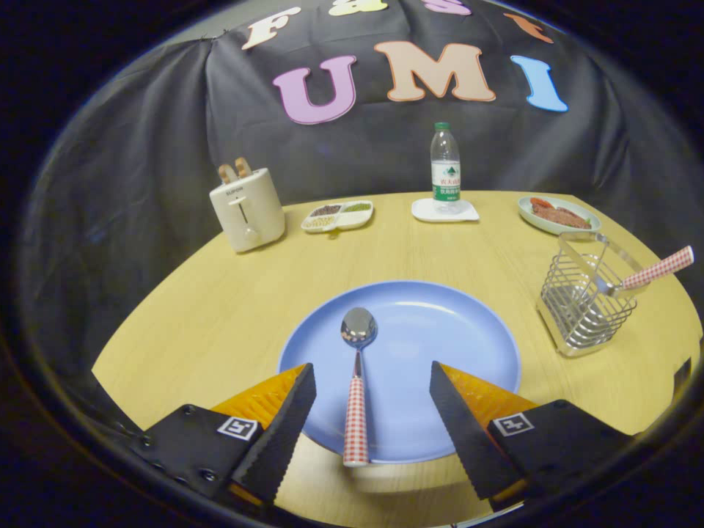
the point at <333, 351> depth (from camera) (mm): 219
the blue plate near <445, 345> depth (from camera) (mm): 201
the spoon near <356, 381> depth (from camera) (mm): 165
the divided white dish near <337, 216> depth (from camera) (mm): 537
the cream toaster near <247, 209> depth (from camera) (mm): 451
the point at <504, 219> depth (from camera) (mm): 432
